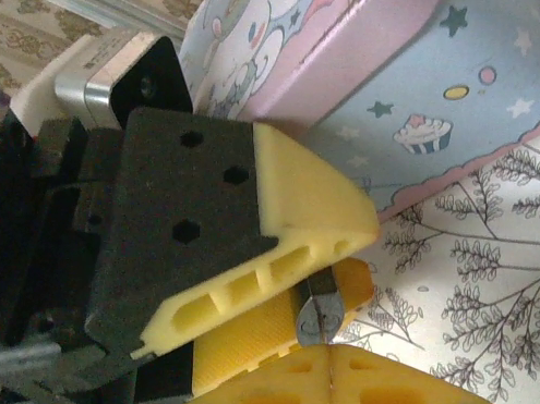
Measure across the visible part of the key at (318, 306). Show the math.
True size ≈ 1.1 cm
Opposite edges: (302, 306), (344, 306)
Size in the image = 344 - 302 = 42 px
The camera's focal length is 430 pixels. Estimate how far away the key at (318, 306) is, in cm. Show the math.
Depth = focal length * true size / size in the image = 430 * 1.1 / 42 = 11.3 cm
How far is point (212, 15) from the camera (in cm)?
20.3
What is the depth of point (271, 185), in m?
0.09
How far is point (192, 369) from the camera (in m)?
0.12
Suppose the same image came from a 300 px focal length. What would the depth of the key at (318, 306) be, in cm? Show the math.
Depth = focal length * true size / size in the image = 300 * 1.1 / 42 = 7.9 cm
